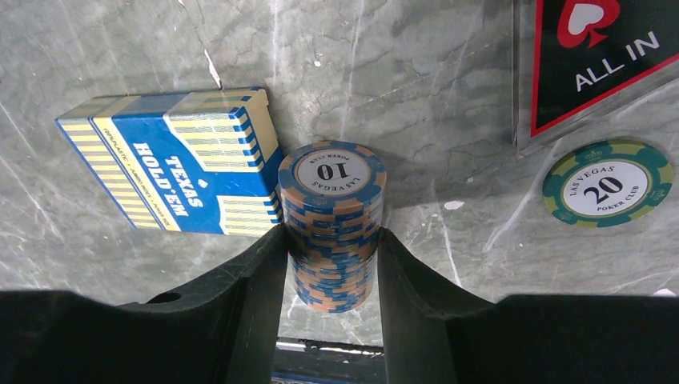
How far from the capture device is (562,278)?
0.17 meters

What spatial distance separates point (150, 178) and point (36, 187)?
12.9cm

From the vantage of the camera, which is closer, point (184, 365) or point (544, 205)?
point (184, 365)

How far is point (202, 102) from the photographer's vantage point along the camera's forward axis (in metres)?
0.13

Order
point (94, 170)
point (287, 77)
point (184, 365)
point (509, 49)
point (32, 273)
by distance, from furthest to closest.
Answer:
point (32, 273) > point (94, 170) > point (287, 77) > point (509, 49) > point (184, 365)

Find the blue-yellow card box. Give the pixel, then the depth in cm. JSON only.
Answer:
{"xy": [172, 160], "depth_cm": 14.3}

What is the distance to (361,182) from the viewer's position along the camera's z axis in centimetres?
12.4

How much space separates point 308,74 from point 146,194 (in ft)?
0.32

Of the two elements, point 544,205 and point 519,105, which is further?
point 544,205

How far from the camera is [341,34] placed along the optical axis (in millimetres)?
116

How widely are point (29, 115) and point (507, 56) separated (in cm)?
22.5

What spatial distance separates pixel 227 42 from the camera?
0.13m

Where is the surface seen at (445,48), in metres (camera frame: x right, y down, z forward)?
(0.032, -0.046, 0.112)

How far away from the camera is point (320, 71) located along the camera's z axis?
126mm

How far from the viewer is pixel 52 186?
215 mm

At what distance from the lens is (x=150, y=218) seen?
0.17 meters

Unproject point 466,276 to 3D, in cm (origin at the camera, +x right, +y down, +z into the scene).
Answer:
(6.3, 4.5, 18.0)

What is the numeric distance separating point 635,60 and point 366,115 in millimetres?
82
